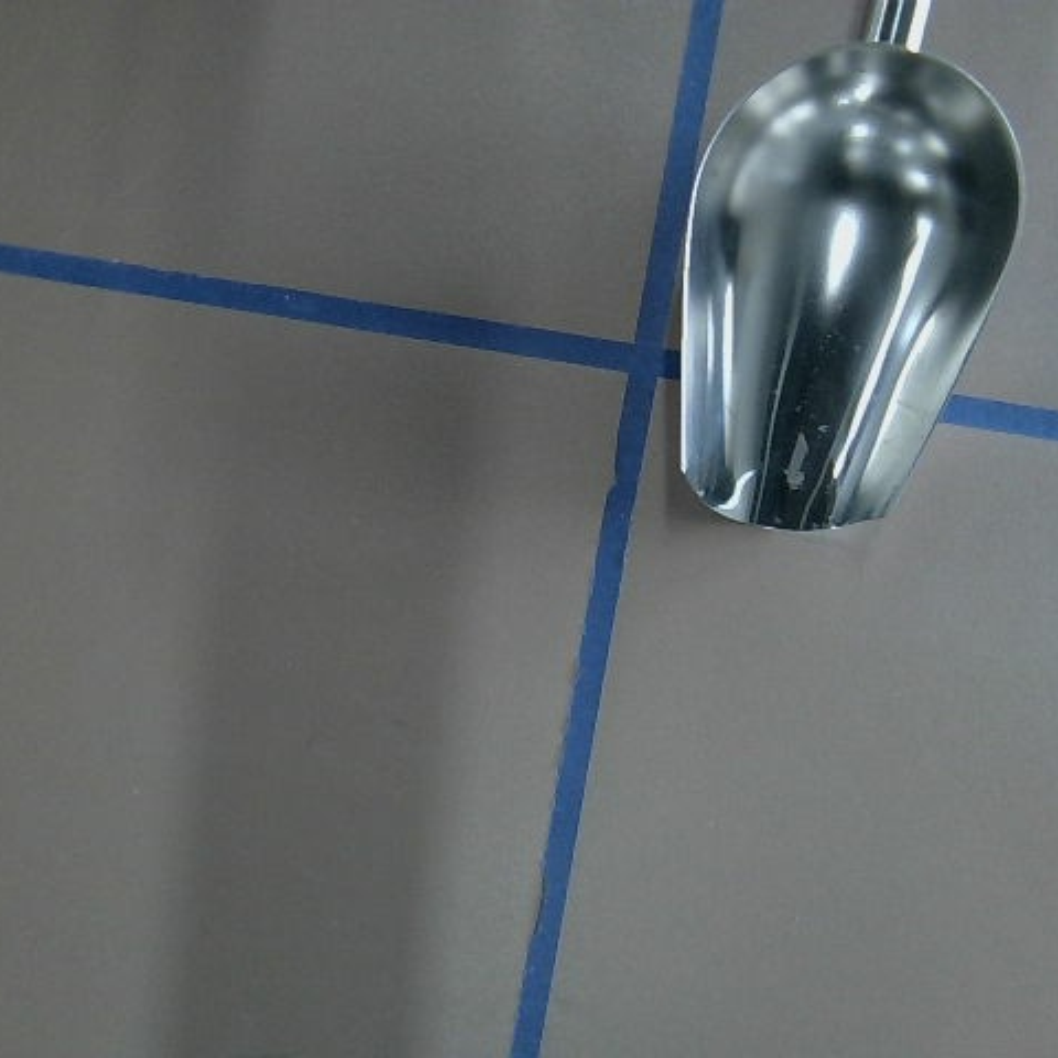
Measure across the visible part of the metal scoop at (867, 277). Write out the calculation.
Actual size ≈ 9.4 cm
Edge pixels: (691, 209), (983, 322)
Size in the image = sqrt((983 - 691)^2 + (322 - 209)^2) = 313 px
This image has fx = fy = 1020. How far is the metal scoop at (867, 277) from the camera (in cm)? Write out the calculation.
Depth = focal length * actual size / size in the image = 1020 * 9.4 / 313 = 30.6 cm
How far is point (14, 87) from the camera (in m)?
0.357
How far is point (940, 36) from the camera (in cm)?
34.0
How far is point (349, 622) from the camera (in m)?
0.357
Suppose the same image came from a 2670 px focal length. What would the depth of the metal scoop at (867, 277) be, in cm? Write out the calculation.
Depth = focal length * actual size / size in the image = 2670 * 9.4 / 313 = 80.2 cm
